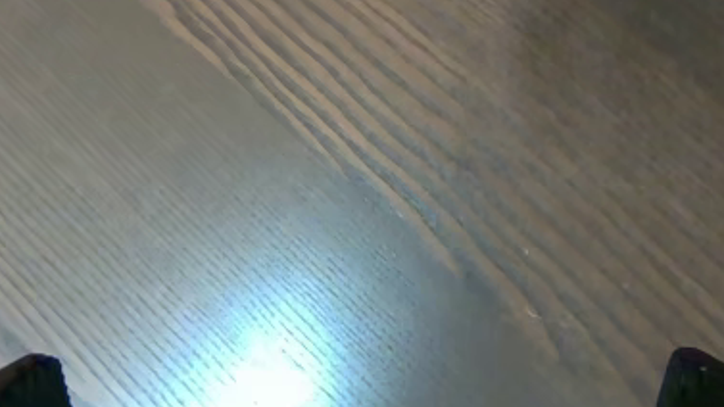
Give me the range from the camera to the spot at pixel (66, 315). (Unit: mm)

Around 346mm.

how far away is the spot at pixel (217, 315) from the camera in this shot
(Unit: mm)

335mm from the camera.

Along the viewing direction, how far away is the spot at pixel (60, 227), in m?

I'd estimate 0.345m.

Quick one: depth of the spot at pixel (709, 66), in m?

0.295m or so.

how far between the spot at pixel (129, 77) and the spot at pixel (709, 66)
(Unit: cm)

29.6cm

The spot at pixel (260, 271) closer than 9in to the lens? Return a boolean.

false

